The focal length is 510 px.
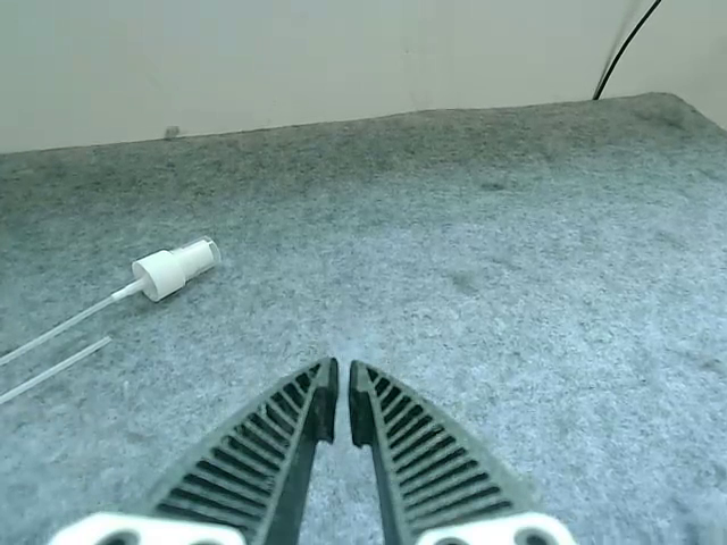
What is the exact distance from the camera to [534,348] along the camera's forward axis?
255 mm

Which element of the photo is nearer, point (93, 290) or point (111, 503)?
point (111, 503)

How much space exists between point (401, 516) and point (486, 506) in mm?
13

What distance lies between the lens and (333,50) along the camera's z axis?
401mm

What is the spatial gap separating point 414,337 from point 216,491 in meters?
0.176

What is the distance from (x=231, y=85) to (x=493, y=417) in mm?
316

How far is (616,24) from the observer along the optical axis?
458 millimetres

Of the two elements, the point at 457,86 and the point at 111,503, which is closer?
the point at 111,503

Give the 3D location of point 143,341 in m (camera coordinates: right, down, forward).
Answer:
(-0.112, 0.033, 0.247)

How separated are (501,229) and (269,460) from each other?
264 mm

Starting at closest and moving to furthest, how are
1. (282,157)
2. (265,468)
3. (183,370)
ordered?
(265,468) → (183,370) → (282,157)

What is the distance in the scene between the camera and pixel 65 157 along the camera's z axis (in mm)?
372

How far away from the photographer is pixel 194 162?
1.224 feet

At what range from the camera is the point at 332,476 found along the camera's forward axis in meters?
0.200

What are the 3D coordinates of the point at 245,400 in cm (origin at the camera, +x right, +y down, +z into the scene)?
(-5.7, 5.6, 22.4)

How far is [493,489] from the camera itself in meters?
0.084

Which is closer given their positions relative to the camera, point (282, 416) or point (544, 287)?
point (282, 416)

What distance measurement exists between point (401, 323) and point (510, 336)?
0.183ft

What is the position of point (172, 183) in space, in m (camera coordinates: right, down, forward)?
(-0.140, -0.062, 0.352)

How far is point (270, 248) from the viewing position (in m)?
0.305

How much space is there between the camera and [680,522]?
19.1 centimetres

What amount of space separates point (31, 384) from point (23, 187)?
178 millimetres

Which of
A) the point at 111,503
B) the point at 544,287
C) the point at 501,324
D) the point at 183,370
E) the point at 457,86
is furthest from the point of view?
the point at 457,86
